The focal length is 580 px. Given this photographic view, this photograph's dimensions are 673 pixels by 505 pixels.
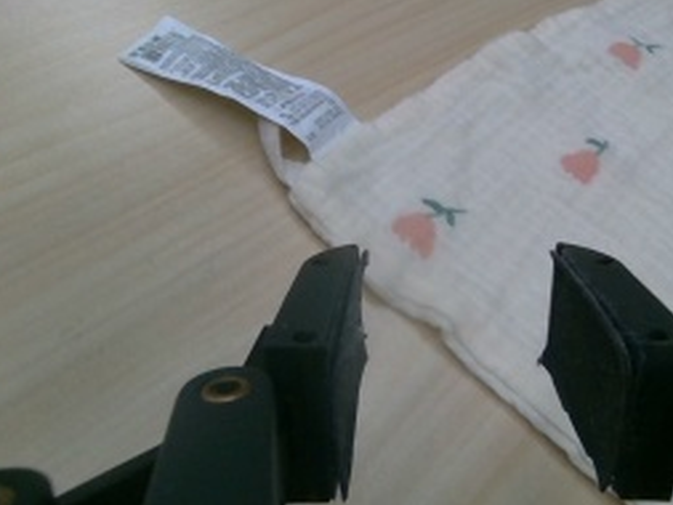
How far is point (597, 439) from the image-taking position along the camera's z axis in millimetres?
79

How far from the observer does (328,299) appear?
87 millimetres

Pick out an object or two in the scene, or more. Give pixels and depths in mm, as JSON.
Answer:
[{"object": "label", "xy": [240, 75], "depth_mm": 224}]

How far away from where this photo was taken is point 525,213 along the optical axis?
20.3 centimetres

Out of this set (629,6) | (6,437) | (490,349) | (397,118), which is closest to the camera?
(6,437)

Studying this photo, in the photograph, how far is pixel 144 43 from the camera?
0.230m

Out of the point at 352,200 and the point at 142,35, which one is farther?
the point at 142,35

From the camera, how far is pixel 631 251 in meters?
0.198

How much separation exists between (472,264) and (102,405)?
0.117 meters

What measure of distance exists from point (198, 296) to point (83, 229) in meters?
0.042

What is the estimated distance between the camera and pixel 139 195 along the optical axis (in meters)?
0.194

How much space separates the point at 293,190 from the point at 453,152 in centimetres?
6.2

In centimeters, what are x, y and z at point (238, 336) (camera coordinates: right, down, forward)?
(-2.8, 2.4, 17.1)

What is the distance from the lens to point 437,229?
0.196 metres

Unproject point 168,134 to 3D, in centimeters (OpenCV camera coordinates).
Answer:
(-5.7, -4.1, 20.8)

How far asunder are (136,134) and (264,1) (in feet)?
0.289

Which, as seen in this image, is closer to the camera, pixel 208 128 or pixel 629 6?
pixel 208 128

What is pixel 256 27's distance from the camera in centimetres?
24.1
